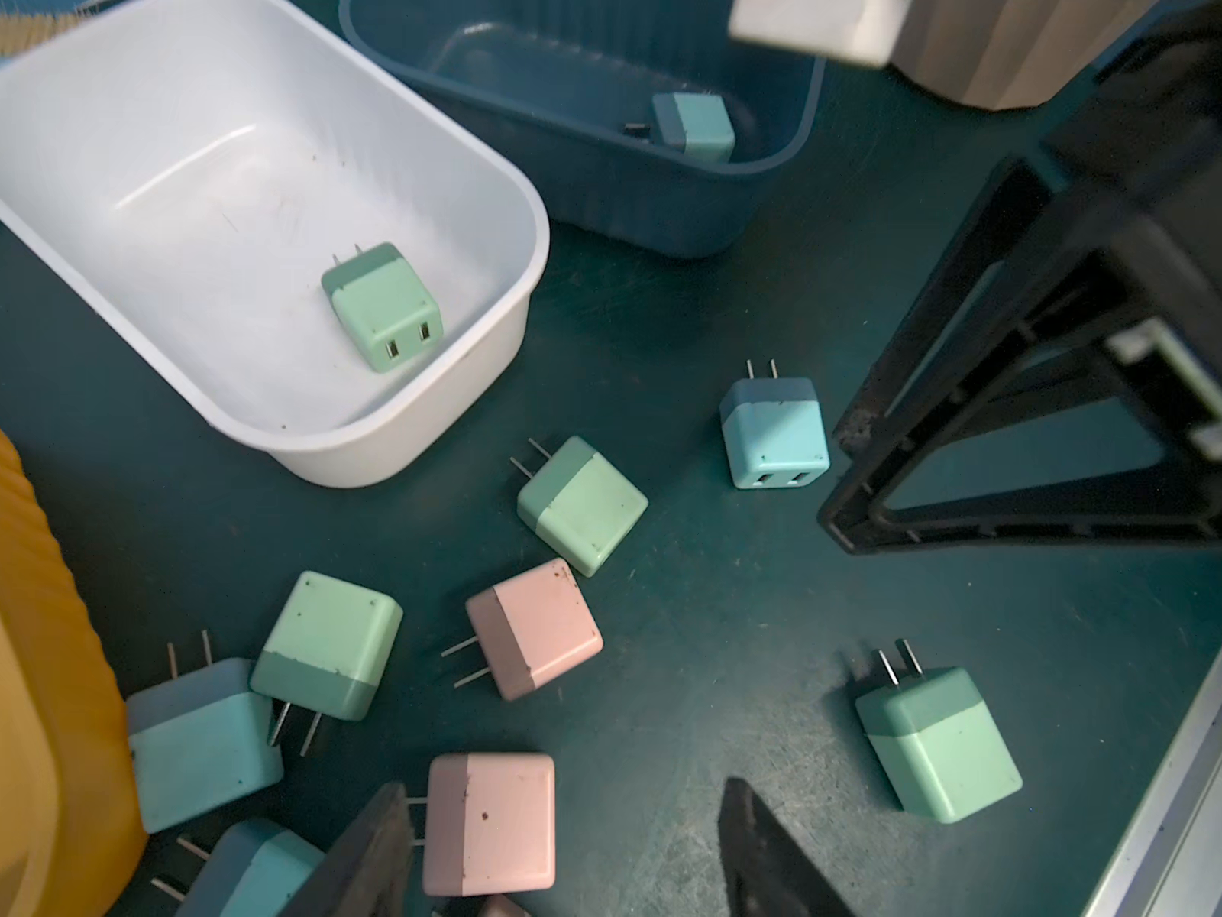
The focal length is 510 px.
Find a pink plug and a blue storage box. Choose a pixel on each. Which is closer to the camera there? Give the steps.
Pink plug: pixel (486, 822), depth ≈ 17.8 cm
Blue storage box: pixel (633, 207), depth ≈ 27.0 cm
Depths: 17.8 < 27.0
Closer: pink plug
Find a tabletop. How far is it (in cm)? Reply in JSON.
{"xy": [713, 635], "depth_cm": 22.7}
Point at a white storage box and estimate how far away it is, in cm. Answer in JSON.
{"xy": [392, 461], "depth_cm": 21.9}
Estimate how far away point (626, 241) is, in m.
0.291
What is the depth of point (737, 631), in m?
0.229
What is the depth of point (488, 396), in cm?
25.5
